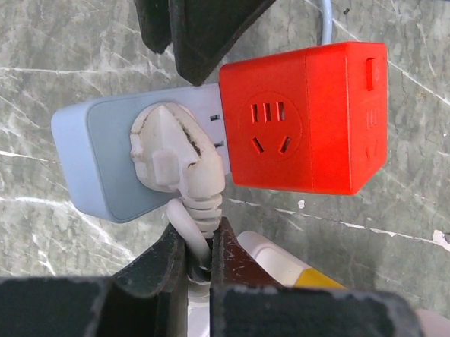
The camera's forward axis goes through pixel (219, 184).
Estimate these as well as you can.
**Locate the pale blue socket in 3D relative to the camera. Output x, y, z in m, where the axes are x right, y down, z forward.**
(-0.040, -0.007, 0.110)

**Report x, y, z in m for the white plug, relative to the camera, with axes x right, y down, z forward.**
(-0.016, -0.012, 0.113)

